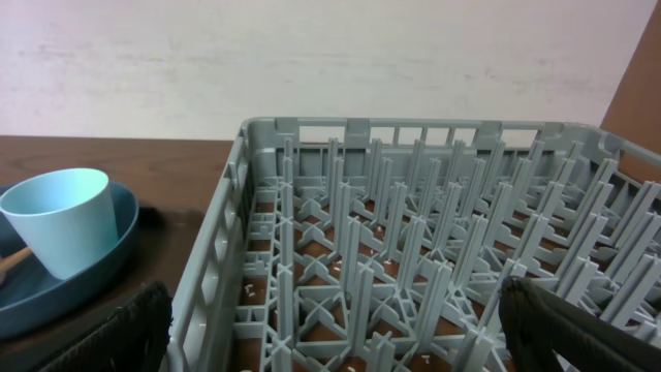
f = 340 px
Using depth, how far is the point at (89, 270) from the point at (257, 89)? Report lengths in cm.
They're about 38.2 centimetres apart.
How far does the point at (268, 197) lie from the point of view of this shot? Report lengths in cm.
It's roughly 43.4 centimetres from the lens.
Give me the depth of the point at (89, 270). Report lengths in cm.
Estimated at 26.7 centimetres.
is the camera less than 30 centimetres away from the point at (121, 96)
No
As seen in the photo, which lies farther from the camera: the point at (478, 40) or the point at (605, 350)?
The more distant is the point at (478, 40).
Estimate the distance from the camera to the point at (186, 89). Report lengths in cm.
The depth is 55.9 centimetres.
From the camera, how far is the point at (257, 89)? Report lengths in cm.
56.4 centimetres.
